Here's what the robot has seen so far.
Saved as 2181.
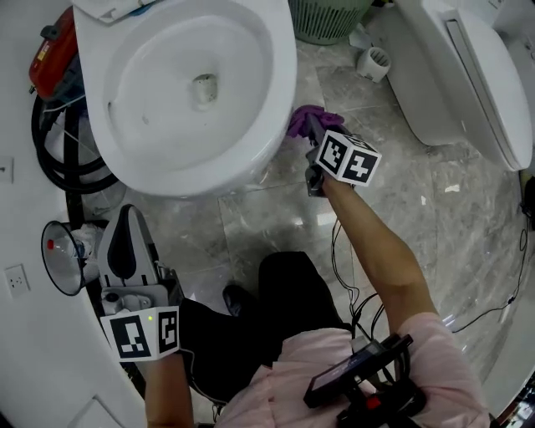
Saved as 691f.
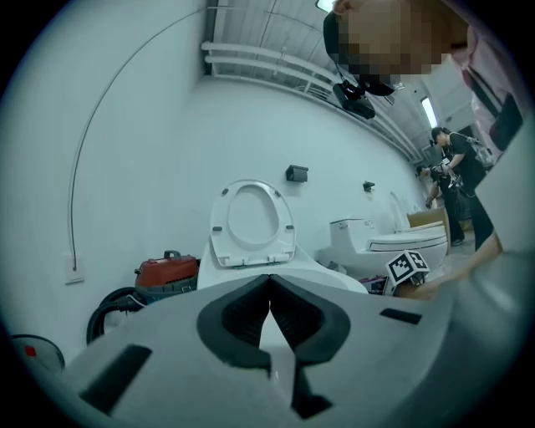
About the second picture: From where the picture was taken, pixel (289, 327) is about 0.077 m away.
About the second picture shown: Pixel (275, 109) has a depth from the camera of 1.234 m.
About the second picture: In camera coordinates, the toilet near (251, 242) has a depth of 0.490 m.
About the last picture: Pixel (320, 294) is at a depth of 0.071 m.
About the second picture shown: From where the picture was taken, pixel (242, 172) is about 0.974 m away.
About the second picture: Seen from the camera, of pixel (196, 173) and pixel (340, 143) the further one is pixel (340, 143).
